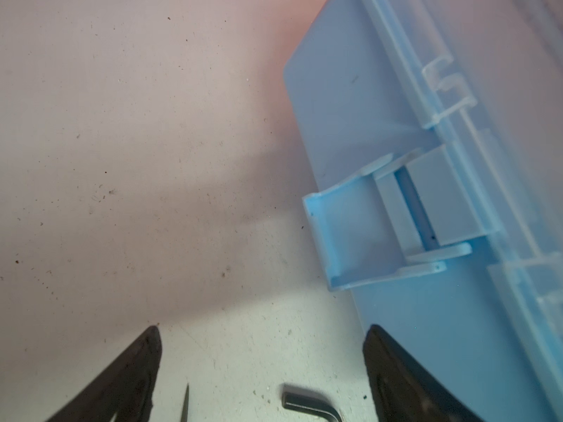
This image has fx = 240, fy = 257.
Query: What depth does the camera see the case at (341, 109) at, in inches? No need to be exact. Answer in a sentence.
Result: The case at (341, 109) sits 5 inches from the camera.
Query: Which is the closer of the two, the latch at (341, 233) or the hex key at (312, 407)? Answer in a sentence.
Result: Of the latch at (341, 233) and the hex key at (312, 407), the shallower in depth is the latch.
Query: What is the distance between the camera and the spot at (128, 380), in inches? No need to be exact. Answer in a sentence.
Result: The camera sees the spot at (128, 380) at a depth of 3 inches.
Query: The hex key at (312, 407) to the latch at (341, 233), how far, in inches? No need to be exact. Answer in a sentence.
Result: As the crow flies, the hex key at (312, 407) to the latch at (341, 233) is 5 inches.
